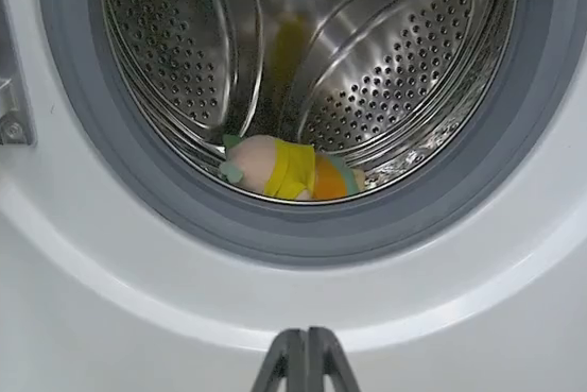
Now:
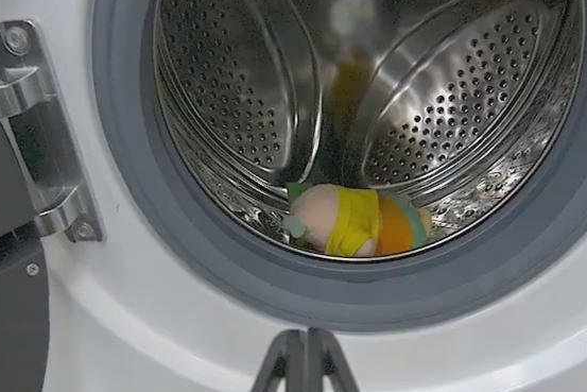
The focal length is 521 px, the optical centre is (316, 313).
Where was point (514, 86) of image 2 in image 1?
[445, 65]
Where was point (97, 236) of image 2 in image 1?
[27, 139]
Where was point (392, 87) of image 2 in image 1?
[332, 52]
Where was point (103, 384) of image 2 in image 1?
[22, 307]
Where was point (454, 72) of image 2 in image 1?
[391, 46]
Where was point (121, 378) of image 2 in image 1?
[42, 302]
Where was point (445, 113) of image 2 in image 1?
[380, 85]
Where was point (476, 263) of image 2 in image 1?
[409, 203]
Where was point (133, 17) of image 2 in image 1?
out of view
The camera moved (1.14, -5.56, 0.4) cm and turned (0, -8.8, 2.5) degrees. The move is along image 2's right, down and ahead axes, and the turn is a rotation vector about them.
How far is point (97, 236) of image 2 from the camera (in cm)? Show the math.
Match in image 1: (27, 139)
Lens distortion: small
With the camera's turn undone = (27, 139) rotated by (0, 8.8, -2.5) degrees = (118, 161)
Disparity in y = 161 − 236 = -75 px
Pixels from centre = 161 − 313 = -152 px
Depth = (focal length × move down − pixels from centre × move ahead) ÷ disparity = (521 × (-5.56) − (-152) × 0.4) ÷ (-75) = (-2896.76 − (-60.8)) ÷ (-75) = -2835.96 ÷ (-75) = 37.8 cm
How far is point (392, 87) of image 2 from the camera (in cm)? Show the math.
Match in image 1: (332, 52)
Lens distortion: small
With the camera's turn undone = (332, 52) rotated by (0, 8.8, -2.5) degrees = (401, 46)
Disparity in y = 46 − 87 = -41 px
Pixels from centre = 46 − 313 = -267 px
Depth = (focal length × move down − pixels from centre × move ahead) ÷ disparity = (521 × (-5.56) − (-267) × 0.4) ÷ (-41) = (-2896.76 − (-106.8)) ÷ (-41) = -2789.96 ÷ (-41) = 68.0 cm
